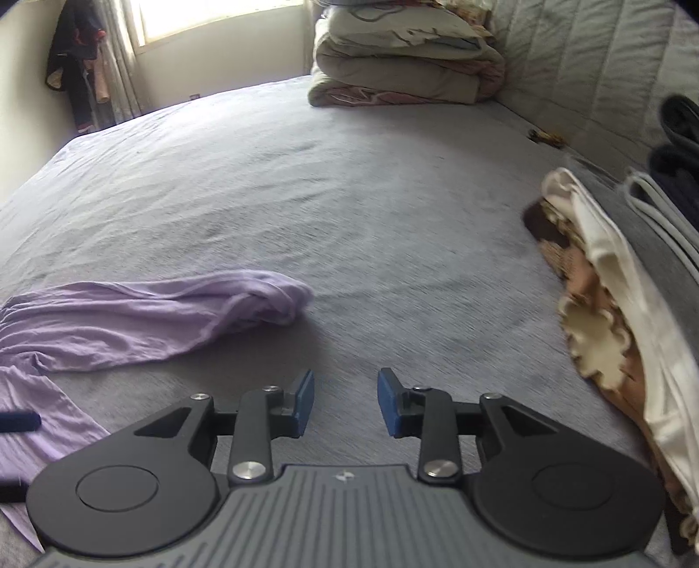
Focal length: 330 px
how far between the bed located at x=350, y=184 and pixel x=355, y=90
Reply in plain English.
Best guess: 50.4 centimeters.

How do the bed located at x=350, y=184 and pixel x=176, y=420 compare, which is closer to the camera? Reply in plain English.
The nearer one is pixel x=176, y=420.

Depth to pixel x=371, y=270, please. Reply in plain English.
That's 30.7 centimeters.

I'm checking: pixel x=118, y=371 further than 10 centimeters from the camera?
yes

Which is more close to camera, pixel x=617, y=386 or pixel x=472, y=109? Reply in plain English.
Pixel x=617, y=386 is nearer.

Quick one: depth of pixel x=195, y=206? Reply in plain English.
About 43.5 centimeters from the camera.

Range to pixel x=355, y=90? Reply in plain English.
74.4 centimeters or so.

